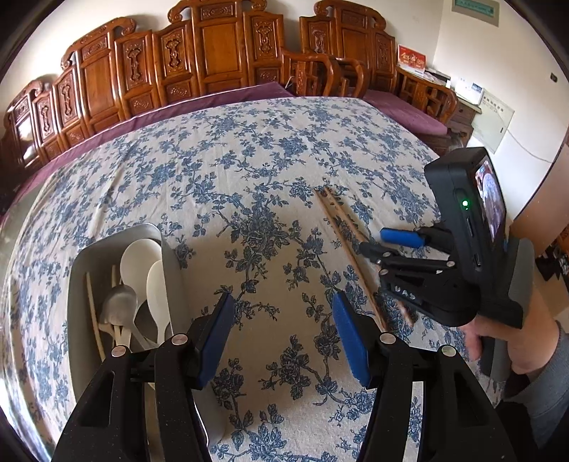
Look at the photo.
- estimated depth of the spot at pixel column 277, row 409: 14 centimeters
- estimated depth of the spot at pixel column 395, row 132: 44 centimeters
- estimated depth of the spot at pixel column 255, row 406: 14 centimeters
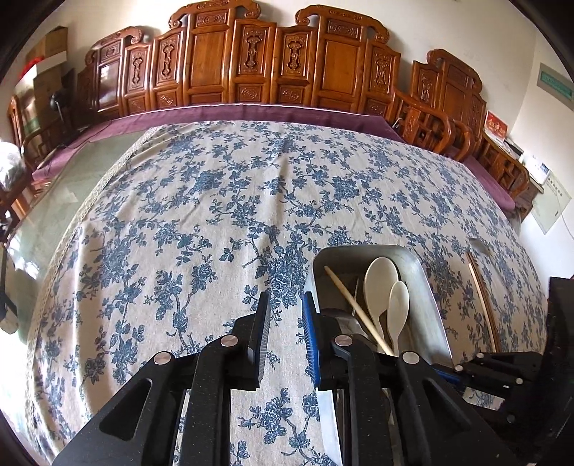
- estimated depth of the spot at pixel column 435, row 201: 38 centimeters
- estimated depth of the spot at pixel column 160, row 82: 83 centimeters
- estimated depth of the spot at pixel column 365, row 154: 45 centimeters
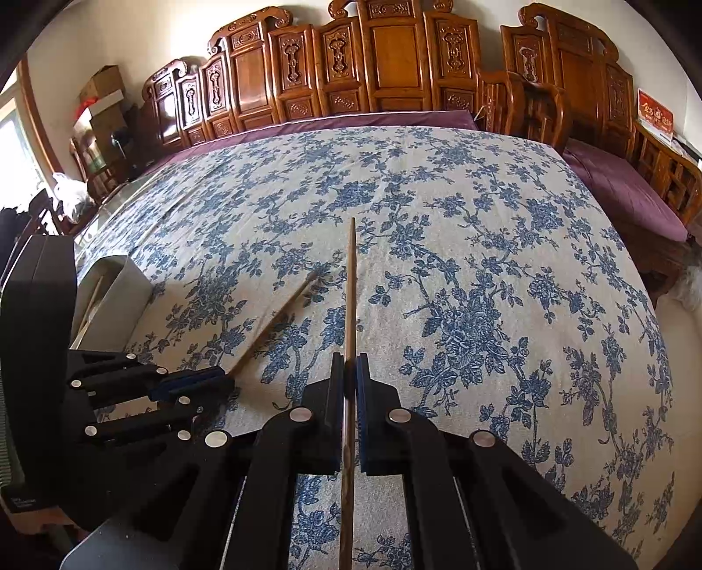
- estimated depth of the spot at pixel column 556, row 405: 13 centimeters
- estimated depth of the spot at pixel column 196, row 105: 107 centimeters
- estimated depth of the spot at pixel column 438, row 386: 15 centimeters
